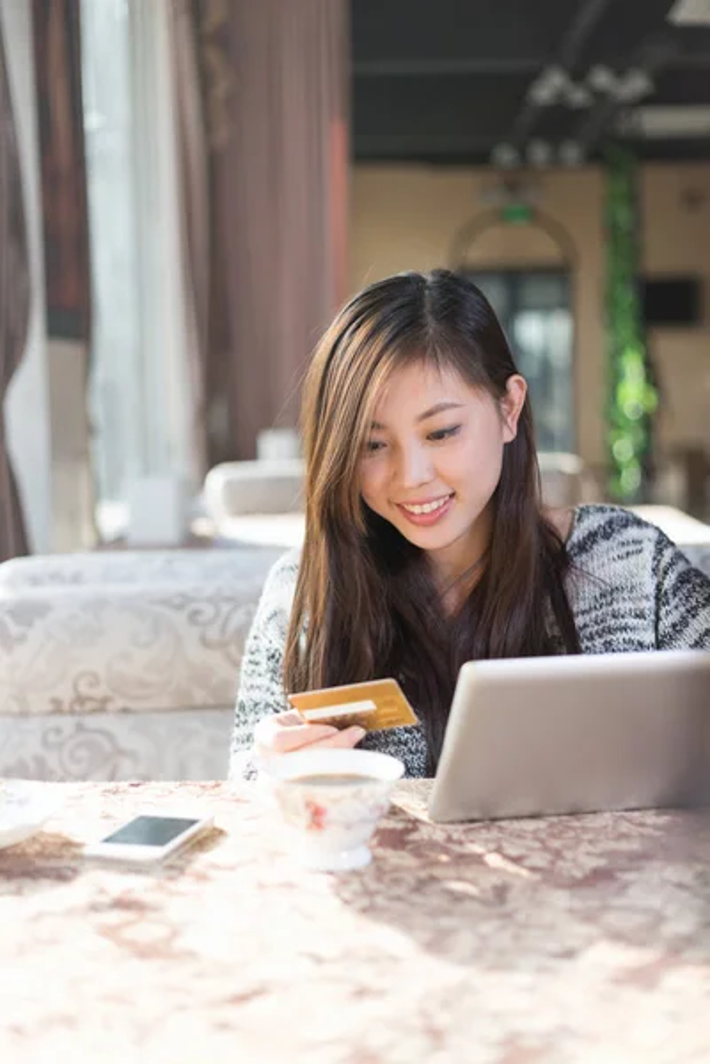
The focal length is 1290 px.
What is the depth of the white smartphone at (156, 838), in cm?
108.2
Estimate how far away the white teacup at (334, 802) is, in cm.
102.5
